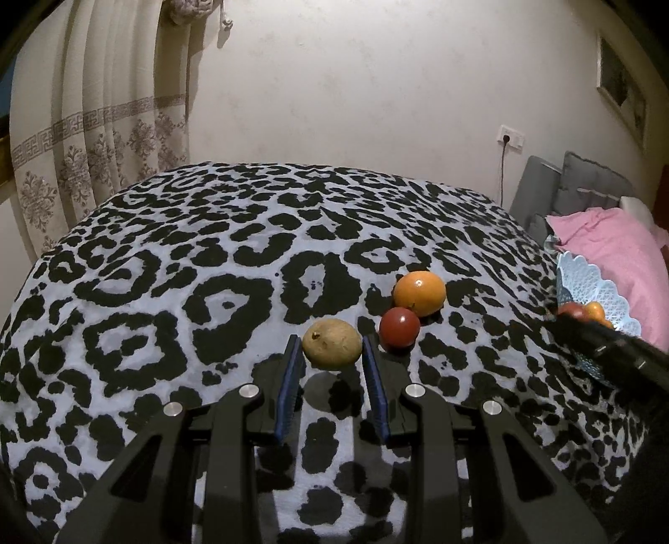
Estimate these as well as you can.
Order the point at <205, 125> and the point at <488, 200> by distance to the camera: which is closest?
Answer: the point at <488, 200>
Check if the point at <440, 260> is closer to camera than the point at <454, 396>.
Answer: no
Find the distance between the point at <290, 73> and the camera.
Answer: about 0.796 metres
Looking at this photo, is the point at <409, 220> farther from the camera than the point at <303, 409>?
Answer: yes
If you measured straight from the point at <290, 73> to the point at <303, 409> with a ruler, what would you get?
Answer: about 1.127 metres
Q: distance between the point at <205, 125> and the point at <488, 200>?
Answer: about 1.132 metres
